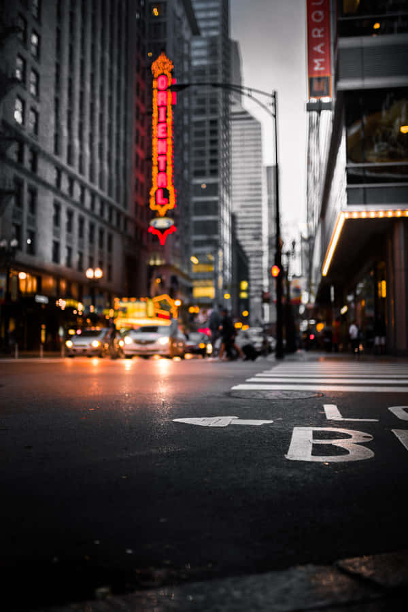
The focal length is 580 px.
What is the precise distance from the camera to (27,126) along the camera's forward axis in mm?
44688

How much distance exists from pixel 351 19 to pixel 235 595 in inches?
1026

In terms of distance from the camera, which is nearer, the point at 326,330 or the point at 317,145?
the point at 326,330

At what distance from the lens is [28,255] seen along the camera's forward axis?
44.9 metres

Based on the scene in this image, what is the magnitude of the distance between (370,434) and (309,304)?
2550 inches

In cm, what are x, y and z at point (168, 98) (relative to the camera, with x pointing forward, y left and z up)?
(5625, 342, 2031)

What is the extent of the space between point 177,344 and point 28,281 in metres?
24.1

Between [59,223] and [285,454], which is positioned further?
[59,223]

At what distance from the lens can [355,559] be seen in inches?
87.7

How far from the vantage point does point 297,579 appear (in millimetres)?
2076

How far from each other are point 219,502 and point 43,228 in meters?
47.0

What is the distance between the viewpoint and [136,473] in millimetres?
3670

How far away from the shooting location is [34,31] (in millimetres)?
46375

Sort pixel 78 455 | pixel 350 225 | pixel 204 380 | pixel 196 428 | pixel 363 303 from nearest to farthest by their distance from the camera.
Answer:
pixel 78 455, pixel 196 428, pixel 204 380, pixel 350 225, pixel 363 303

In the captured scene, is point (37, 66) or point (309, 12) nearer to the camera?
point (309, 12)

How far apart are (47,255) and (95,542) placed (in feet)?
157

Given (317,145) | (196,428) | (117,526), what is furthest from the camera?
(317,145)

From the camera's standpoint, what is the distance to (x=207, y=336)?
112ft

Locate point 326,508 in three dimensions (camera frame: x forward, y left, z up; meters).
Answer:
(2.93, -0.62, -1.03)

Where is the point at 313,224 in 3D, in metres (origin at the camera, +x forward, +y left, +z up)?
(66.06, -12.53, 9.33)

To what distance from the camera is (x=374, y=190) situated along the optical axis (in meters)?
23.3

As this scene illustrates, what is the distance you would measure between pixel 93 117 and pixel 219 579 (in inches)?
2522

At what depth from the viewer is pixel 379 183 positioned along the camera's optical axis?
76.4 ft
